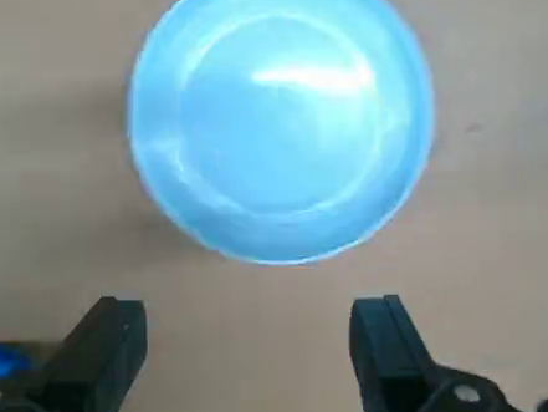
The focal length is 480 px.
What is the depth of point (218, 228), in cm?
33.2
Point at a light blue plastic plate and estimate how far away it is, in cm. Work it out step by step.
Location: (280, 118)
Edges: (128, 112), (433, 112)
Size in the image = 433 - 128 = 305 px
Physical size: about 20.0 cm
Distance from the camera = focal length * physical size / size in the image = 480 * 20.0 / 305 = 31.5 cm
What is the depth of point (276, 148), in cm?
33.6
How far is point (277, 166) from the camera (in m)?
0.337
